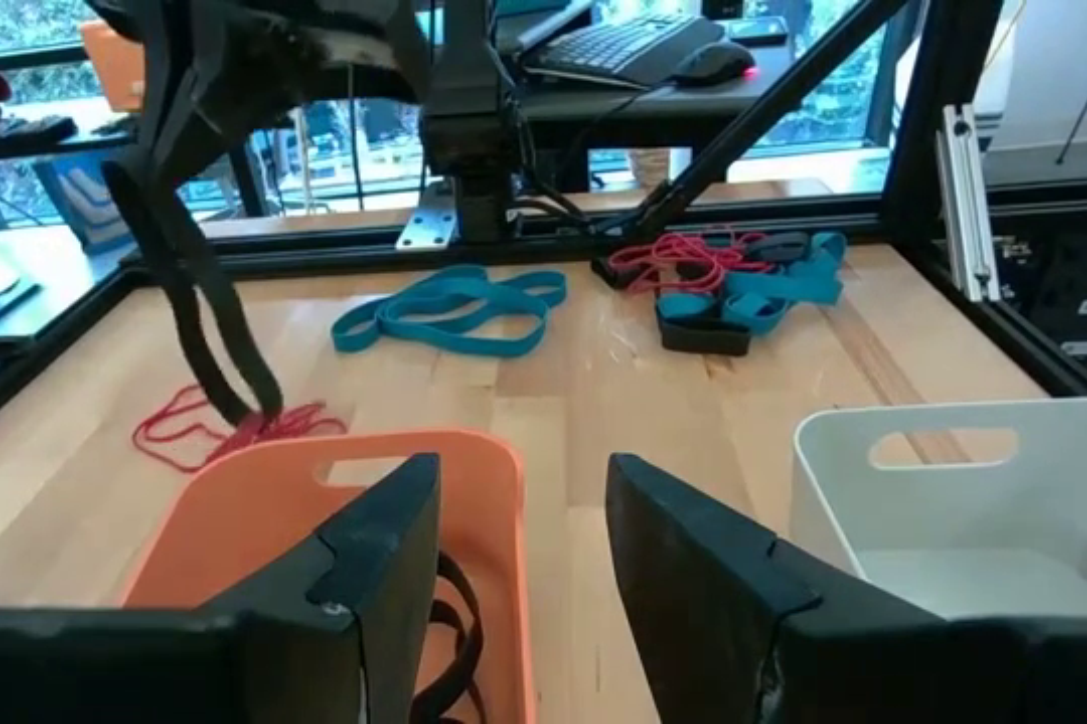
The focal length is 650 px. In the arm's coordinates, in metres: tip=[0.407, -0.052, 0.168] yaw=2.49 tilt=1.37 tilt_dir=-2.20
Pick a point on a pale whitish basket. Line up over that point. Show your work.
Pale whitish basket: at (975, 535)
Going straight down, the gripper lands: below the image
Gap right in the image ≈ 0.198 m
Gap up in the image ≈ 0.123 m
Image right, in the arm's axes = (cos(yaw), sin(yaw)) = (cos(2.49), sin(2.49)) = (-0.795, 0.606)
Image up, in the arm's axes = (-sin(yaw), cos(yaw)) = (-0.606, -0.795)
Move = gap right × image right + gap up × image up = 0.198 × (-0.795, 0.606) + 0.123 × (-0.606, -0.795) = (-0.232, 0.022) m
Target = tip + move = (0.407, -0.052) + (-0.232, 0.022) = (0.175, -0.030) m
Distance to move = √((-0.232)² + 0.022²) = 0.233 m
Lined up before moving (within 0.02 m)? 0.233 ≥ 0.02, so no
